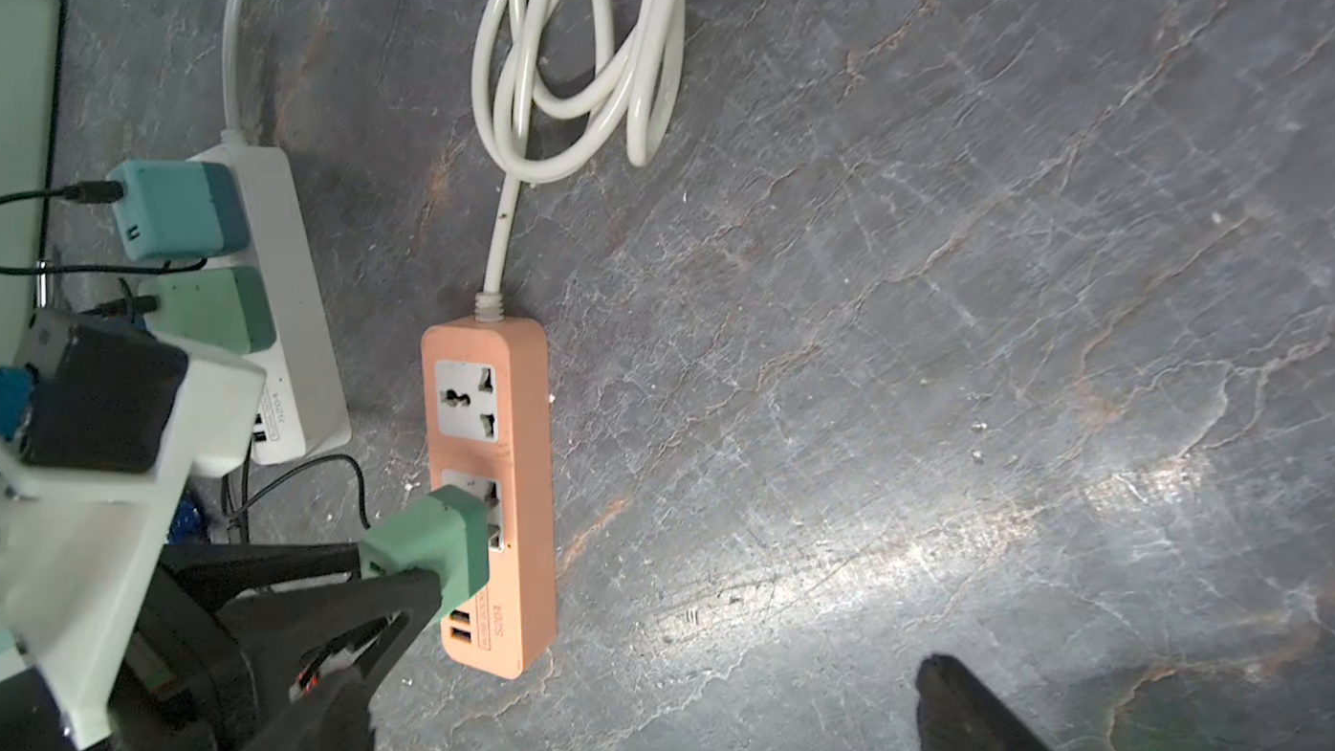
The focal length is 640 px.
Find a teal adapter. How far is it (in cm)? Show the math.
Position in the image: (183, 207)
Endpoints: (175, 161), (182, 258)
Span in the image = √((182 − 175)² + (258 − 161)²) = 97 px
Real span ≈ 4.4 cm
Distance from the camera = focal length × real span / span in the image = 640 × 4.4 / 97 = 29.0 cm
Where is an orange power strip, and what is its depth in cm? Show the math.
Position in the image: (482, 359)
Endpoints: (483, 322), (496, 674)
Span in the image = √((496 − 483)² + (674 − 322)²) = 352 px
Real span ≈ 16.0 cm
Distance from the camera = focal length × real span / span in the image = 640 × 16.0 / 352 = 29.1 cm
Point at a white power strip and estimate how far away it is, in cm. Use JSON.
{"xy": [303, 422], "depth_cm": 34.4}
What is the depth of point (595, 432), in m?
0.301
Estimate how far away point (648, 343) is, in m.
0.283
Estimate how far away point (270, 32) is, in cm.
34.5
